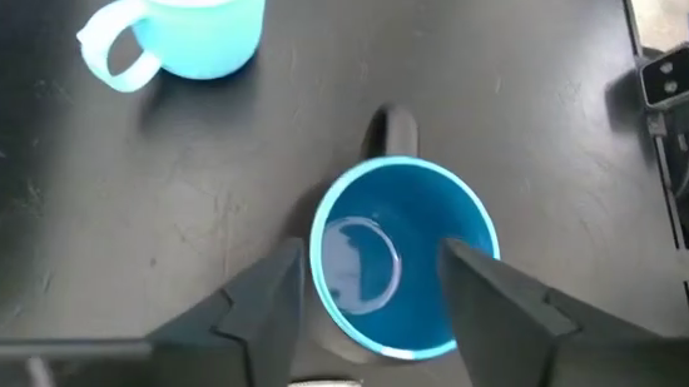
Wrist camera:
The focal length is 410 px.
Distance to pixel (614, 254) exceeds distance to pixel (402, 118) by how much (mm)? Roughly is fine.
The distance from the camera to pixel (614, 254) exceeds that to pixel (402, 118) by 108 mm.

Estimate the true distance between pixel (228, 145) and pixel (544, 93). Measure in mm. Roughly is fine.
A straight line from pixel (228, 145) to pixel (544, 93) would be 269 mm long.

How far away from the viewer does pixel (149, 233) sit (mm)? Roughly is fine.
The camera sees pixel (149, 233) at a depth of 249 mm.

